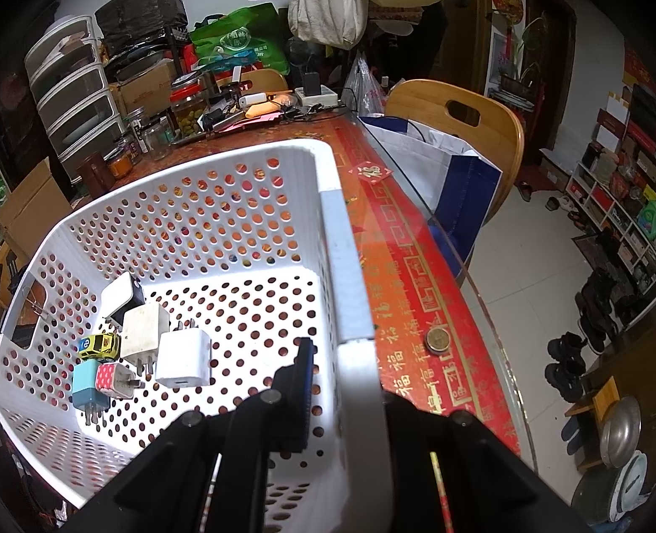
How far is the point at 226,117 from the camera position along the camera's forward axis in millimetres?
515

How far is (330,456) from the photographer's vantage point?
0.432 feet

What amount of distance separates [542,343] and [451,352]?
3.735ft

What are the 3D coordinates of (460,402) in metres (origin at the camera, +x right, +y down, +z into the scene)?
(0.100, 0.101, 0.157)

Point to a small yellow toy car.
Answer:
(99, 345)

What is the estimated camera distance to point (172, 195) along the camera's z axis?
180 mm

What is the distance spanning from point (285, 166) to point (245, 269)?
10.2 cm

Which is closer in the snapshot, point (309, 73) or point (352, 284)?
point (352, 284)

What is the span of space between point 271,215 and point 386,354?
13.9 centimetres

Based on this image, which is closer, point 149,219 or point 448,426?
point 448,426

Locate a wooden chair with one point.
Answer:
(457, 116)

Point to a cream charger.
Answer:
(143, 329)

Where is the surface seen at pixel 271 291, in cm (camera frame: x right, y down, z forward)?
(-4.7, 2.1, 21.3)

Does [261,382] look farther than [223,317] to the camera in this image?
No

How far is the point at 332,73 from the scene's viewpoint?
81.3cm

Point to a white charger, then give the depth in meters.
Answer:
(184,356), 0.160 meters

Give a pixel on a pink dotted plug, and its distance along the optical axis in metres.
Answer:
(115,379), 0.142 metres

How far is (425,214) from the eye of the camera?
28.7 cm

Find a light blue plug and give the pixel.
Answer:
[86,386]

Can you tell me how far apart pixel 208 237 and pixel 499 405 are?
278 mm

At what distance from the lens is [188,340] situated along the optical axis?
0.549 ft

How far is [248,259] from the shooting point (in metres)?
0.221

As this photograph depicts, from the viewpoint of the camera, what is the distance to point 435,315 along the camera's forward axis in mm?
205
